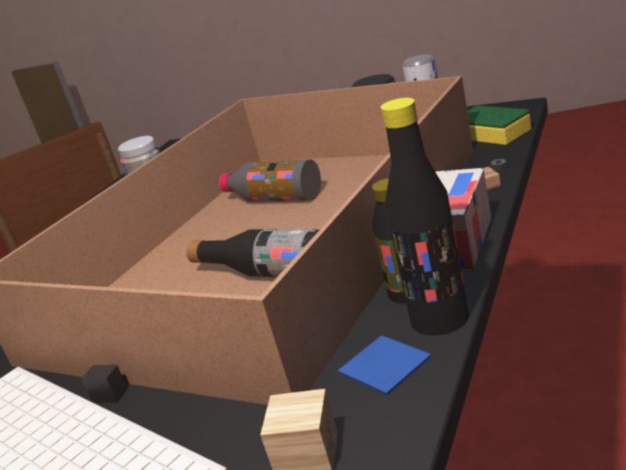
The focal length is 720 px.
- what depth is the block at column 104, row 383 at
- 734 millimeters
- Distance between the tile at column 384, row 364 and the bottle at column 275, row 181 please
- 455 millimeters
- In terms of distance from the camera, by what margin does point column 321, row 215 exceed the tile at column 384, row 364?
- 346 millimeters
